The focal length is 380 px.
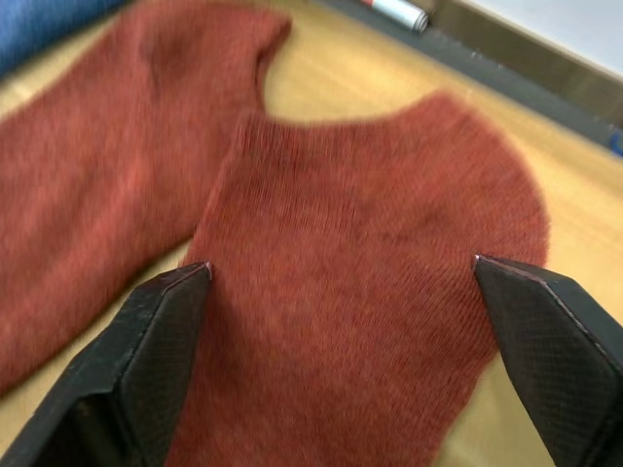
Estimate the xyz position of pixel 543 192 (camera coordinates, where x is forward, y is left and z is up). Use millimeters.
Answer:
(115, -72, 11)

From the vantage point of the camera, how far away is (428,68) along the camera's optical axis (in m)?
0.14

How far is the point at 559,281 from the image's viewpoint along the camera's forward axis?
0.07 metres

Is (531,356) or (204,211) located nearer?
(531,356)

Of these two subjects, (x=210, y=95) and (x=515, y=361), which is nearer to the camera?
(x=515, y=361)

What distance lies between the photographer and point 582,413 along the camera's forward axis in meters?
0.06

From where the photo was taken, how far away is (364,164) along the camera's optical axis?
116 mm

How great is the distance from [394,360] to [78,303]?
8.8 cm

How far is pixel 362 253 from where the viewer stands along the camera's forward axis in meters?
0.10

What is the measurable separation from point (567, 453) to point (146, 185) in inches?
4.79

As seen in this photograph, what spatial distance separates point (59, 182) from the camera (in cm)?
12.2

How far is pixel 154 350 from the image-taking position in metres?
0.07

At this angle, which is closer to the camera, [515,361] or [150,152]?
[515,361]

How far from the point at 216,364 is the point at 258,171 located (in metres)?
0.06

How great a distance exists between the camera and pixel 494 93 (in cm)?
14.7

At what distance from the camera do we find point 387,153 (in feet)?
0.39

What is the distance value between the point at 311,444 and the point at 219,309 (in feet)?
0.13

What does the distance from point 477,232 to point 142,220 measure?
0.10 metres

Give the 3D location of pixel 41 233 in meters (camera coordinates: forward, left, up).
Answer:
(0.114, 0.082, -0.002)

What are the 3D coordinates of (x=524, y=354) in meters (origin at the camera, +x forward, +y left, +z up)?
(0.078, -0.045, -0.027)

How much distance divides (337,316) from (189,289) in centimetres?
3.8
